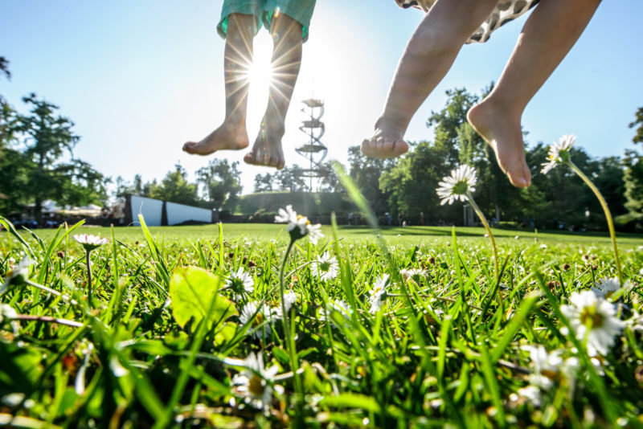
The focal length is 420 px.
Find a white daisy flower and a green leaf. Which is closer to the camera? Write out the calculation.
White daisy flower: at (592, 320), depth ≈ 14.5 cm
Green leaf: at (198, 296), depth ≈ 18.8 cm
Depths: 14.5 < 18.8
Closer: white daisy flower
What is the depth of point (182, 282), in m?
0.19
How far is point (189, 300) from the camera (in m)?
0.19
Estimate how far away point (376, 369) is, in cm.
16.0
